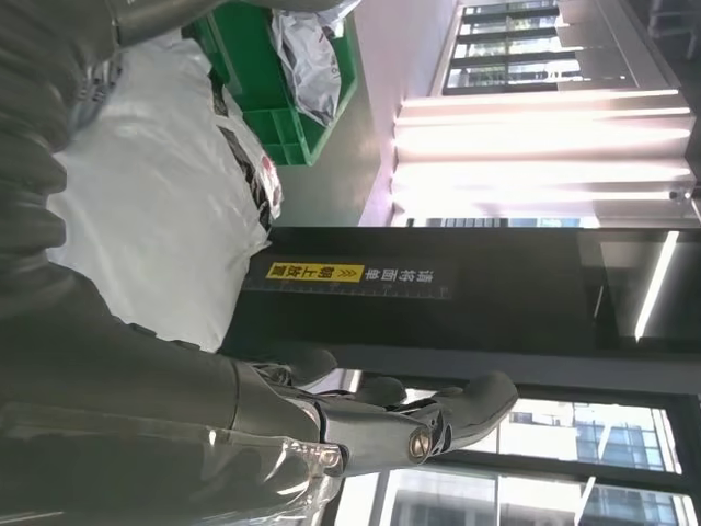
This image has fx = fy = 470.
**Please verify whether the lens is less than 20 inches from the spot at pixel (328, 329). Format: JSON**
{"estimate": true}

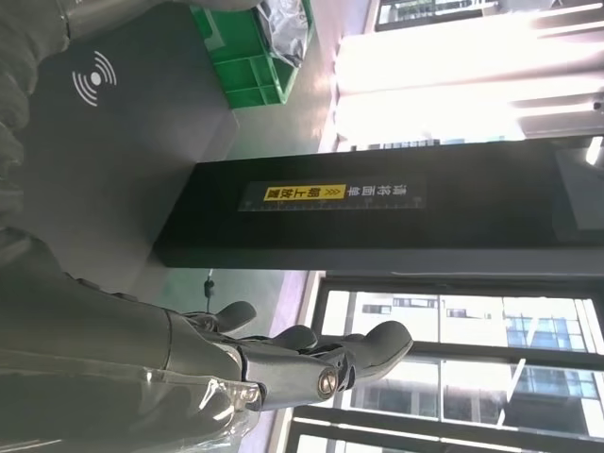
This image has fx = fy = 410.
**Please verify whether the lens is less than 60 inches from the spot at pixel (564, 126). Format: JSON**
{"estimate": false}

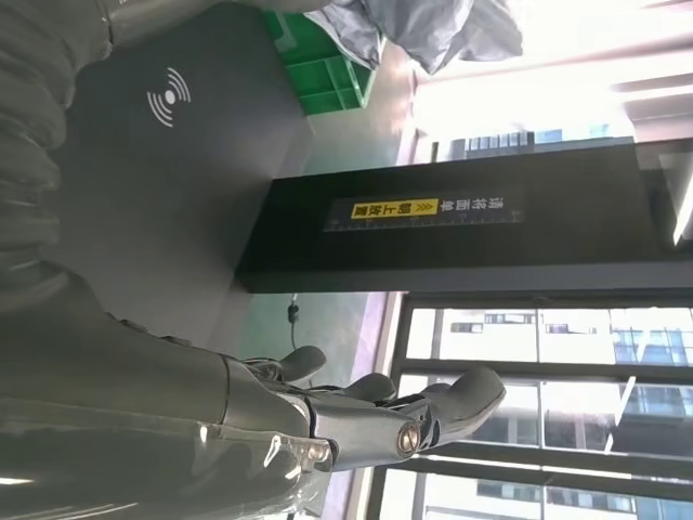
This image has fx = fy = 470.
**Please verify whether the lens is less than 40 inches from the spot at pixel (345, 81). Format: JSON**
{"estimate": true}

